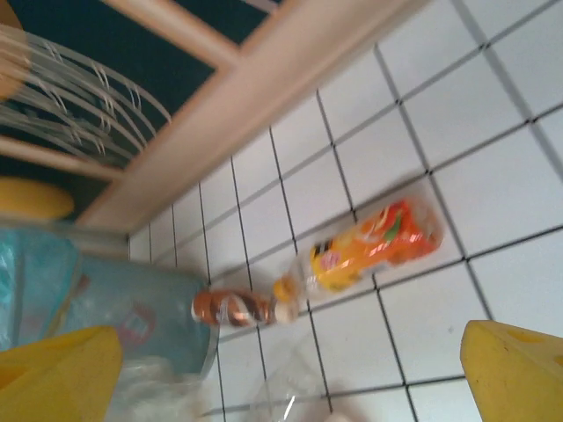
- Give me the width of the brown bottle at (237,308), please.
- approx. 47 millimeters
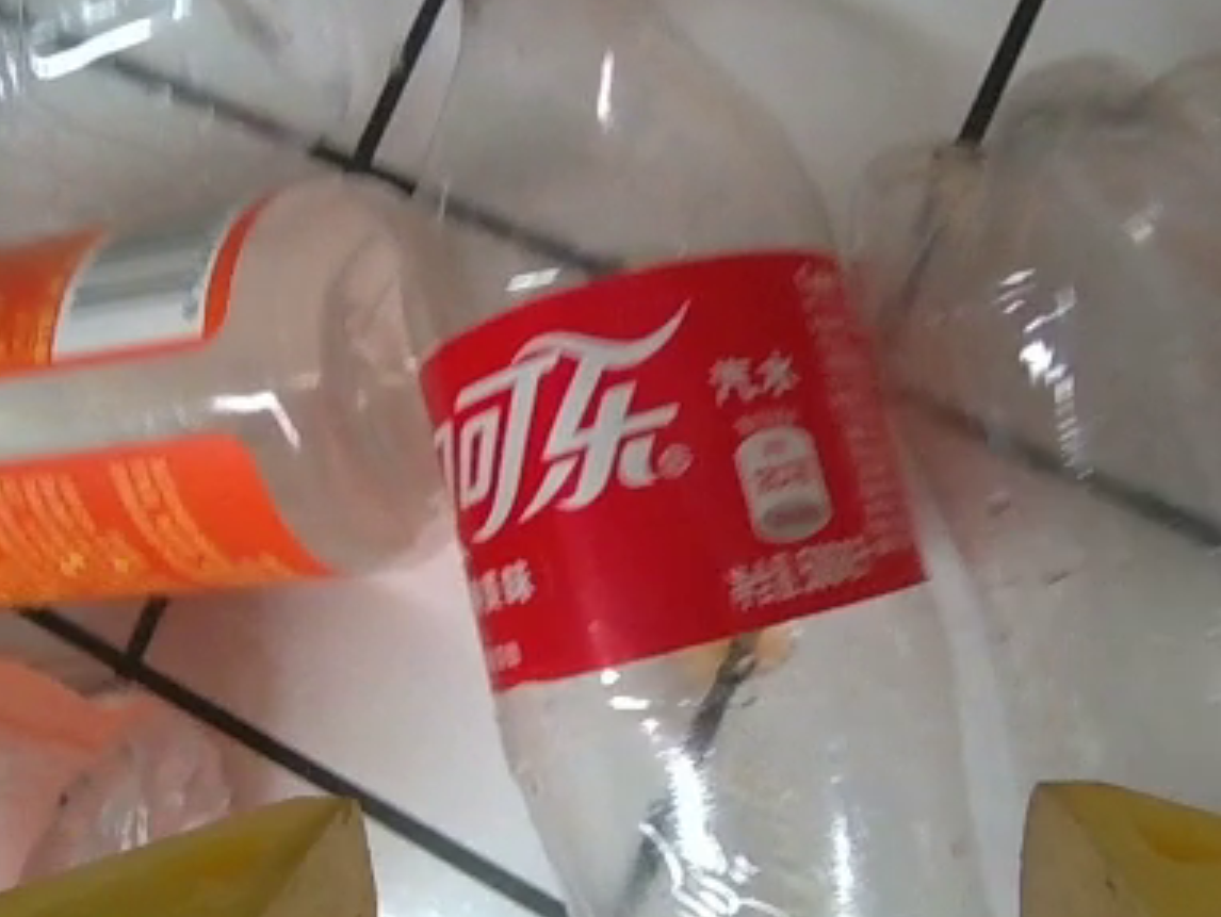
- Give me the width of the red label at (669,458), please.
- approx. 57 millimeters
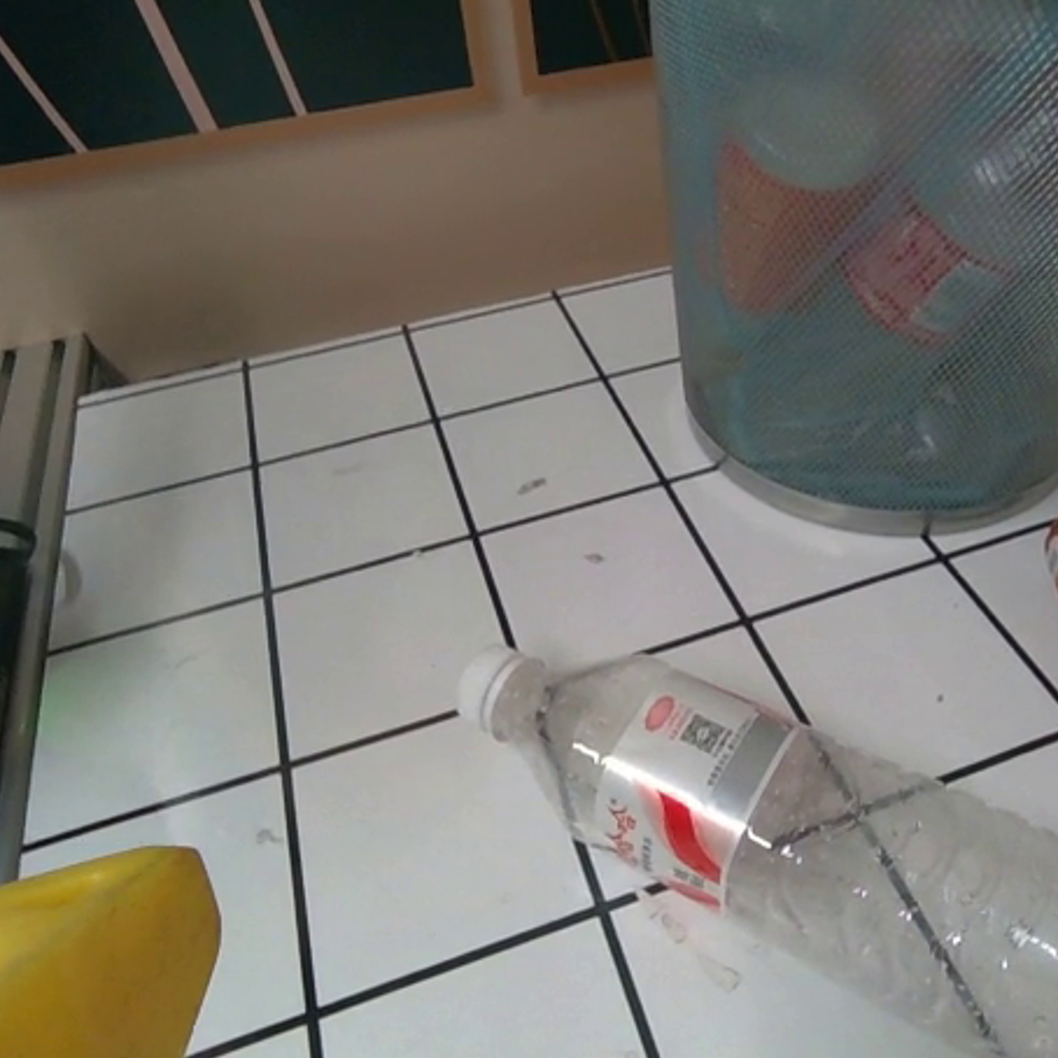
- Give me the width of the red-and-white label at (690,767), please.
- approx. 47 millimeters
